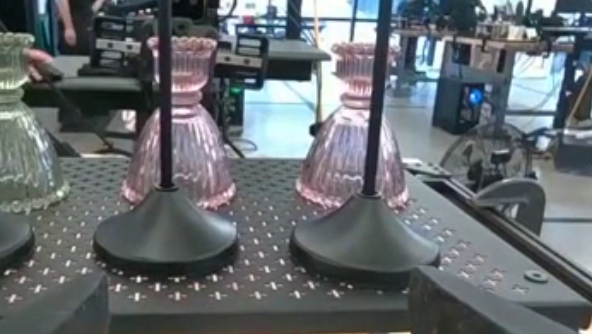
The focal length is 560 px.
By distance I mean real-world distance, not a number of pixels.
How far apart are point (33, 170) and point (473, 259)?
23.5 centimetres

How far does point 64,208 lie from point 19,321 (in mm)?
236

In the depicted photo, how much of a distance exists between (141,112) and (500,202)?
0.83 metres

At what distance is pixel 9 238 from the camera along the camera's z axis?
230 millimetres

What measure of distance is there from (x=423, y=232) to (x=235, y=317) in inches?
5.12

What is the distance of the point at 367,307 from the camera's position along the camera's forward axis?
221mm

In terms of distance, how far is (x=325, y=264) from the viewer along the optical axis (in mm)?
239

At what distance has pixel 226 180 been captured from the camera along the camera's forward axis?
1.076ft

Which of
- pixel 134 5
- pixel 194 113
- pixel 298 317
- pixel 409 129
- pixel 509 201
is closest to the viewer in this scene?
pixel 298 317

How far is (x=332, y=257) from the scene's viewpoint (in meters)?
0.24

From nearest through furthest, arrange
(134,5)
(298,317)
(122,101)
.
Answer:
(298,317) < (134,5) < (122,101)

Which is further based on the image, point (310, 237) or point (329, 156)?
point (329, 156)

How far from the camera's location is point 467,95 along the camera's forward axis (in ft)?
16.44

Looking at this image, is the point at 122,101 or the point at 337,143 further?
the point at 122,101

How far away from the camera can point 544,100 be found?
4.96 metres

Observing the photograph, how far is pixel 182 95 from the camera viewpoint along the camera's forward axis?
31.7cm

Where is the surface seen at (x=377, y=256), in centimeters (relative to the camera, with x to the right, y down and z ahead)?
(3.3, 3.8, 24.2)

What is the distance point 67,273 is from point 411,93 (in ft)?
18.90

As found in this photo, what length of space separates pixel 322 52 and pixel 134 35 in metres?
0.80

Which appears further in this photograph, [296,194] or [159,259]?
[296,194]

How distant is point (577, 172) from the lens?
4.17m

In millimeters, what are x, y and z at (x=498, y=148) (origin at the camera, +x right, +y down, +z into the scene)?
(977, -87, 2903)

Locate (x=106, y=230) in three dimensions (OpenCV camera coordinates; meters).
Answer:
(-0.089, 0.030, 0.250)
